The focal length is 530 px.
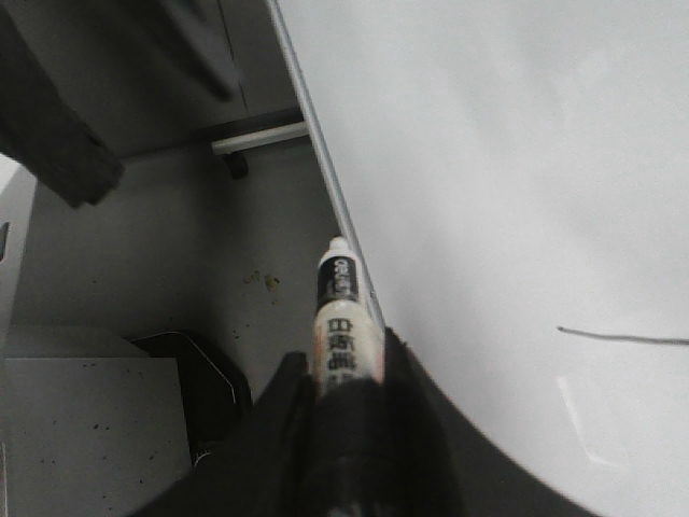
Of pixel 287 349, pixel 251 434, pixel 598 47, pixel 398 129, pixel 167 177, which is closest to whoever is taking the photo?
pixel 251 434

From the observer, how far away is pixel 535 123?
12.74 inches

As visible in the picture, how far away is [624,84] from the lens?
282 millimetres

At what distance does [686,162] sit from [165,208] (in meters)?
1.15

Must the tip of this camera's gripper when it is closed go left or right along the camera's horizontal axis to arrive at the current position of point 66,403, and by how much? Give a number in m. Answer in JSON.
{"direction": "left", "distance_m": 0.316}

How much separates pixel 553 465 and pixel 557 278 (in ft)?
0.36

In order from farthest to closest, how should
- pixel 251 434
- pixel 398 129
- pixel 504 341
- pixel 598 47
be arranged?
pixel 398 129 > pixel 504 341 > pixel 598 47 > pixel 251 434

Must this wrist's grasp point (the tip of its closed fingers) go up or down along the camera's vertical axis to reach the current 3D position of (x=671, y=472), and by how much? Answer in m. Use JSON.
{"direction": "down", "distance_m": 0.079}

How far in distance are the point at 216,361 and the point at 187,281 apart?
22.7 cm

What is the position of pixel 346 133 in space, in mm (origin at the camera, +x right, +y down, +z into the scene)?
(5, -103, 481)

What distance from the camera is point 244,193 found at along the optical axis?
49.57 inches

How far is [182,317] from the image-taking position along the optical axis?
115.5cm

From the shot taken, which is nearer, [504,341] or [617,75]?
[617,75]

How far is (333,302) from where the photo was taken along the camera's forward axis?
0.481 ft

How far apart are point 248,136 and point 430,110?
900 mm

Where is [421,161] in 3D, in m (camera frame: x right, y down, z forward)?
(0.061, -0.065, 0.403)

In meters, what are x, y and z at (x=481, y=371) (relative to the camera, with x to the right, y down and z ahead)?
(0.094, 0.084, 0.356)

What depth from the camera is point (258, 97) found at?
1148 millimetres

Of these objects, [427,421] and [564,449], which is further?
[564,449]

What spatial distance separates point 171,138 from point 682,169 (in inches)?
46.01

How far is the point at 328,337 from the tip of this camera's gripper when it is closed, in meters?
0.01

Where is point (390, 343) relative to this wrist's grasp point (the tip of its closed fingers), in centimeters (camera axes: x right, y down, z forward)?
(0.8, -1.1, -0.2)

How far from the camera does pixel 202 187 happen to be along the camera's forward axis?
49.87 inches

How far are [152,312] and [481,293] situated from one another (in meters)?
0.95

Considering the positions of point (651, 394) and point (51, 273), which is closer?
point (651, 394)

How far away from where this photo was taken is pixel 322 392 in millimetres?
96

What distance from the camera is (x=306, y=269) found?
47.12 inches
